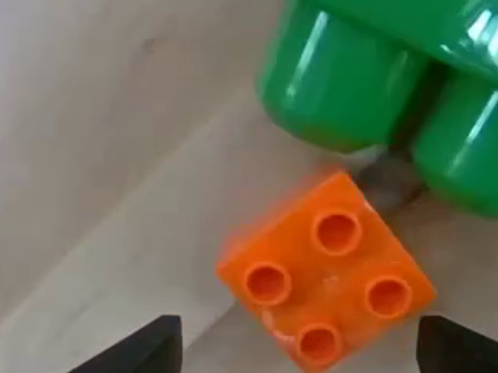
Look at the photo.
[request] Suppose the chunky green plastic brick at (484, 71) and the small four-stud plastic brick at (325, 274) swapped spots. In the image, which side of the chunky green plastic brick at (484, 71) would the small four-stud plastic brick at (325, 274) then be on: right or left?
[reply] Right
[request] A hand sweeping in sideways from the right side of the frame would come level with which one first, the chunky green plastic brick at (484, 71) or the small four-stud plastic brick at (325, 274)?
[reply] The chunky green plastic brick
[request] If a level laser beam moves downward across the image from its top, which of the chunky green plastic brick at (484, 71) or the small four-stud plastic brick at (325, 274) does it cross first?
[reply] The chunky green plastic brick
